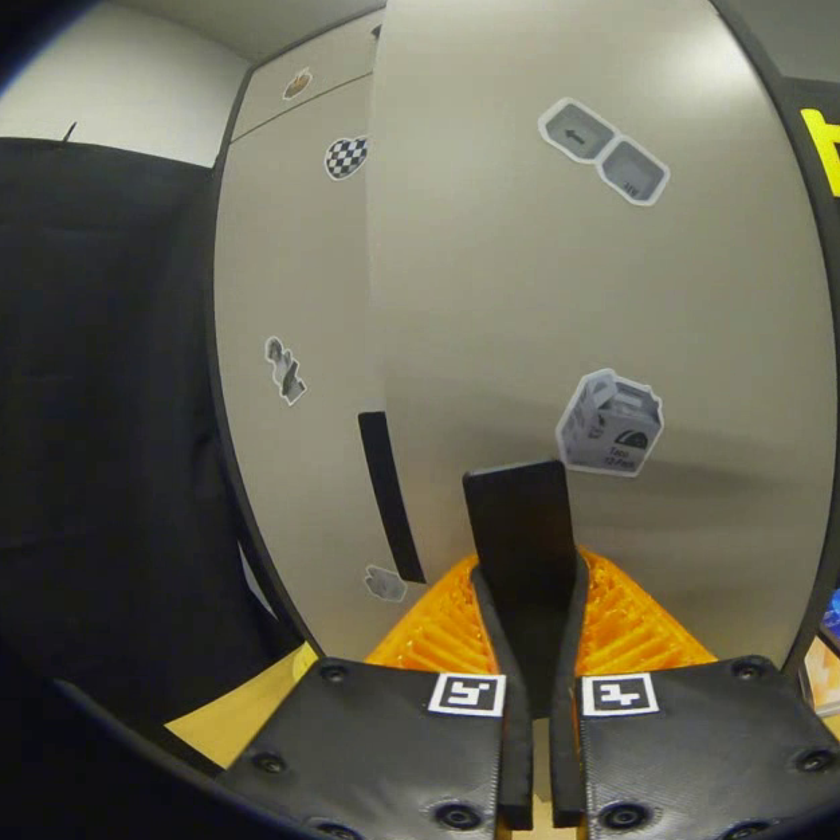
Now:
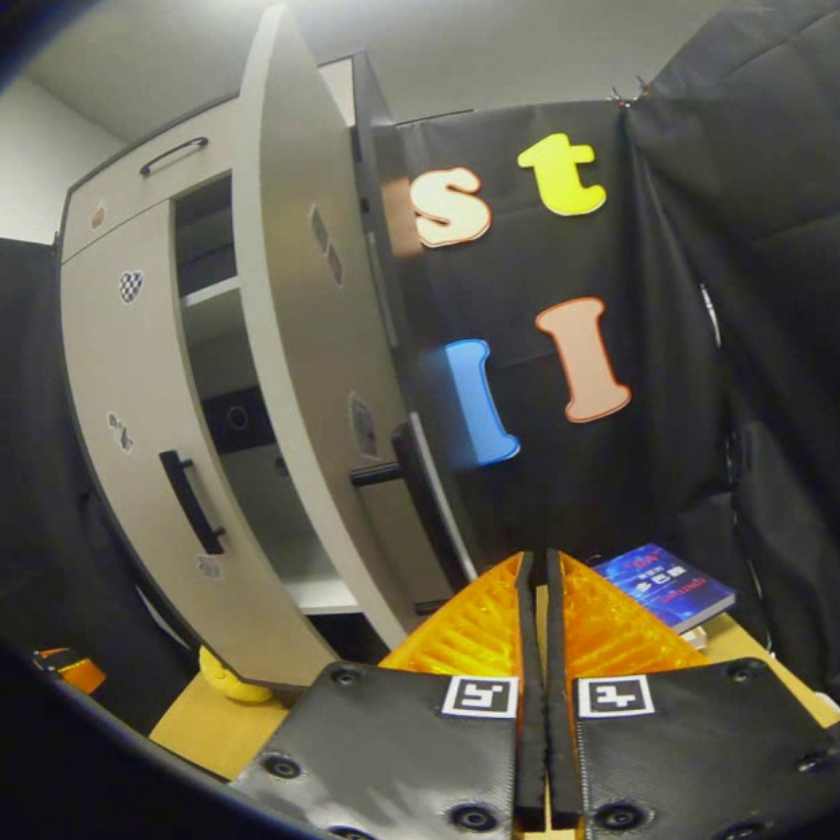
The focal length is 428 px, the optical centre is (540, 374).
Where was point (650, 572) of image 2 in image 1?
out of view
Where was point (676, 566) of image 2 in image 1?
out of view
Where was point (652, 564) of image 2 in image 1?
out of view
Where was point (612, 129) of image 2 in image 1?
out of view
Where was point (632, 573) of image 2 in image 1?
out of view
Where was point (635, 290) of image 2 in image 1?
out of view
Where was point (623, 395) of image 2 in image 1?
out of view
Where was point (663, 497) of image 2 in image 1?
out of view
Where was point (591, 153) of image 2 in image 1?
out of view
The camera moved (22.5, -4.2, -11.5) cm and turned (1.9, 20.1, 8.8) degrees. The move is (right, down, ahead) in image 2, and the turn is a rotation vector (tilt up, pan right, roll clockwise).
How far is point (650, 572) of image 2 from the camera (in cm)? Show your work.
Same point in image 1: out of view, so can't triangulate
Depth ≈ 69.3 cm
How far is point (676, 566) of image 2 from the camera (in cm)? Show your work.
Same point in image 1: out of view, so can't triangulate
Depth ≈ 68.3 cm
